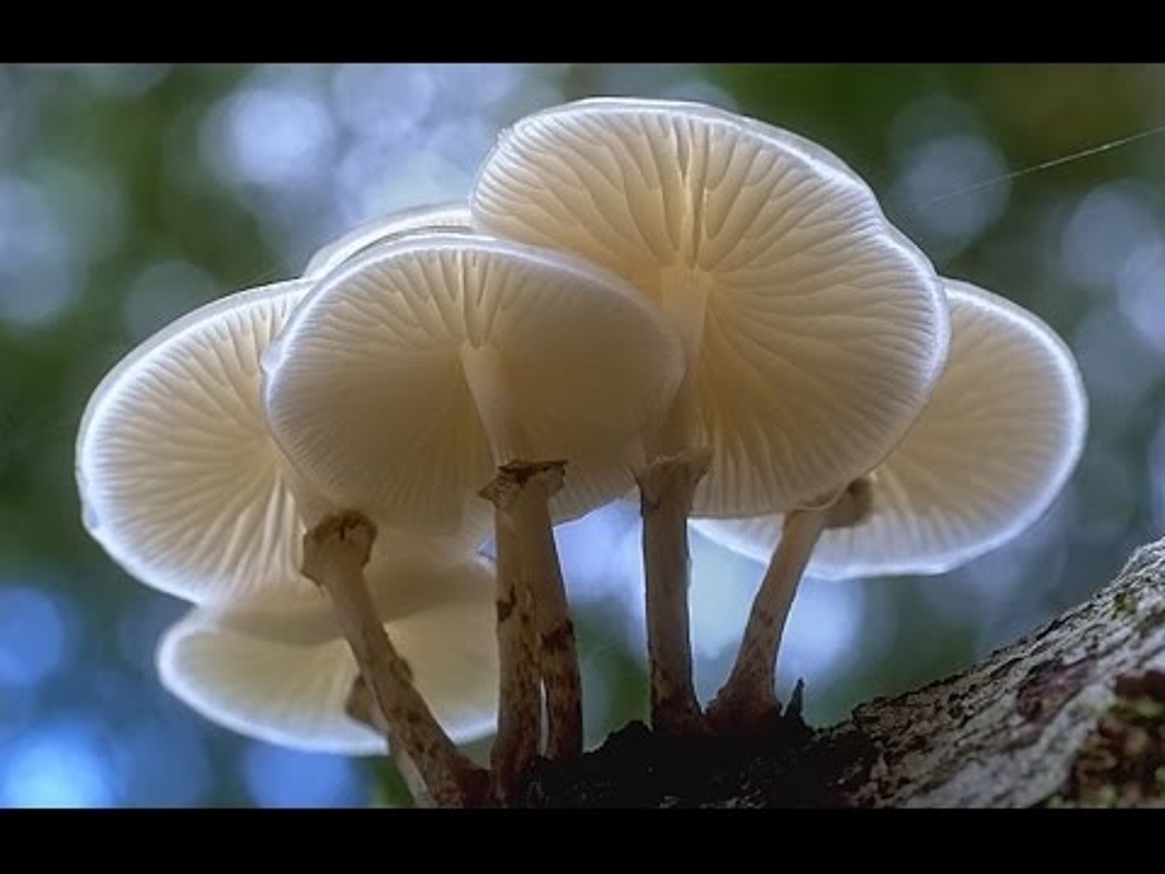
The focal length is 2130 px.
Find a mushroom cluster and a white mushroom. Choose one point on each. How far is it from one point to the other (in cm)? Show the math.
Mushroom cluster: pixel (552, 421), depth: about 27.3 cm
White mushroom: pixel (739, 314), depth: about 27.9 cm
Difference across the image: about 2.8 cm
Depth difference = 27.9 - 27.3 = 0.6 cm
Distance = sqrt(difference across the image^2 + depth difference^2) = sqrt(2.8^2 + 0.6^2) = 2.9 cm
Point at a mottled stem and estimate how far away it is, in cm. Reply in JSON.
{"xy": [513, 663], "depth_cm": 25.6}
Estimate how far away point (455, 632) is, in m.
0.304
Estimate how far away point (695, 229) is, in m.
0.264
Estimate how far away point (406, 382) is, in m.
0.276
